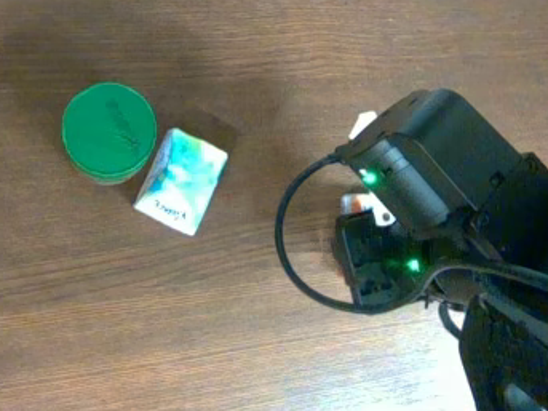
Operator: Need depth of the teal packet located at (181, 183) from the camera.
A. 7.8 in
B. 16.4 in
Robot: B
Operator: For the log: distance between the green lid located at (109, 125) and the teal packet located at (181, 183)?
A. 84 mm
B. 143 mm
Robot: A
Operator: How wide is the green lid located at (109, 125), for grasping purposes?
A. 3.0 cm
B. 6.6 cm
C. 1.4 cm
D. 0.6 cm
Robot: B
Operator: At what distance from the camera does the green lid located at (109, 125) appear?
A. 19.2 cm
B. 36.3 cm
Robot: B
